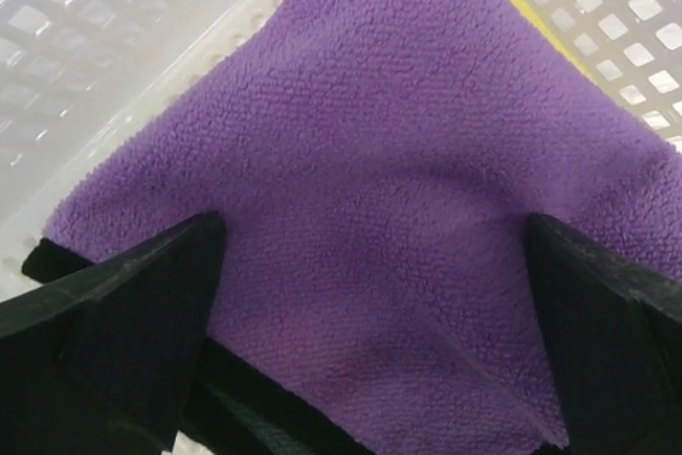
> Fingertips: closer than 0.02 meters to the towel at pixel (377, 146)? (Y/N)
N.
